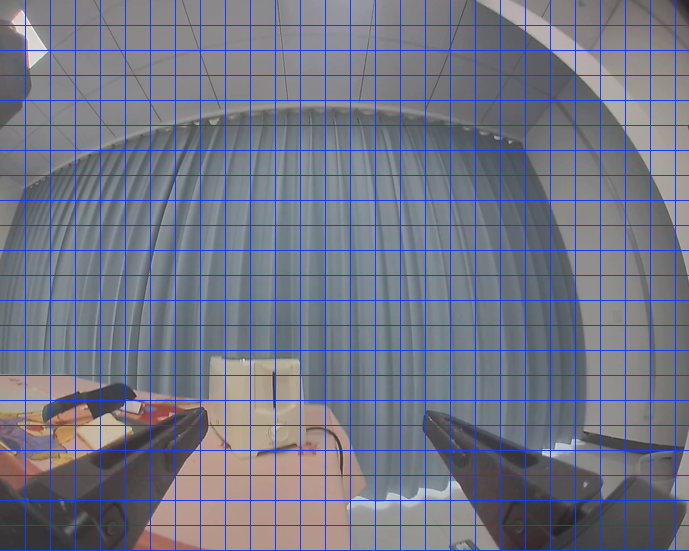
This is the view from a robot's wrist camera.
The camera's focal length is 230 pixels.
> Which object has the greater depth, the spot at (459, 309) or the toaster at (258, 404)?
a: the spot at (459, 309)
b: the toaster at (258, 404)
a
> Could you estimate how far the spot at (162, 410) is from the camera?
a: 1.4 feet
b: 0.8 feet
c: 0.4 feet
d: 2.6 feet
a
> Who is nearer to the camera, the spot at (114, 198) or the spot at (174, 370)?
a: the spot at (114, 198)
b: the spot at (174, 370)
b
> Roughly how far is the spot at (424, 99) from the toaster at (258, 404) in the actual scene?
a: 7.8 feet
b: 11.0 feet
a
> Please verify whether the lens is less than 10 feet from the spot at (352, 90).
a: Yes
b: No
a
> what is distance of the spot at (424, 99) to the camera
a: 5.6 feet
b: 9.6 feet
a
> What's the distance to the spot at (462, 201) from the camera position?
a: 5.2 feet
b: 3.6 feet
a
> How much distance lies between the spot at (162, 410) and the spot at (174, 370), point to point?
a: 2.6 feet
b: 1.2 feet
a
